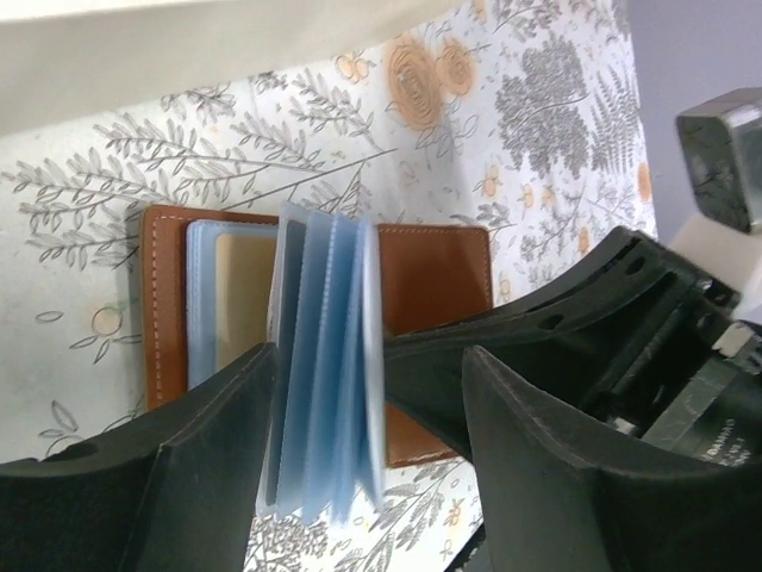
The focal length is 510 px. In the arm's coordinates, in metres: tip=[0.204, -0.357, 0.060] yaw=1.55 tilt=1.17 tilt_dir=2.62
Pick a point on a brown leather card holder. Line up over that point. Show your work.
Brown leather card holder: at (435, 256)
Going straight down, the gripper lands at: (265, 349)
Gap right in the image ≈ 0.075 m
Gap up in the image ≈ 0.040 m
Image right, in the arm's axes = (cos(yaw), sin(yaw)) = (cos(1.55), sin(1.55)) = (0.021, 1.000)
Image up, in the arm's axes = (-sin(yaw), cos(yaw)) = (-1.000, 0.021)
Move = gap right × image right + gap up × image up = 0.075 × (0.021, 1.000) + 0.040 × (-1.000, 0.021) = (-0.038, 0.076) m
Goal = tip + move = (0.204, -0.357) + (-0.038, 0.076) = (0.166, -0.281) m
Length of the move = √((-0.038)² + 0.076²) = 0.085 m
Lined up already (within 0.02 m)? 0.085 ≥ 0.02, so no
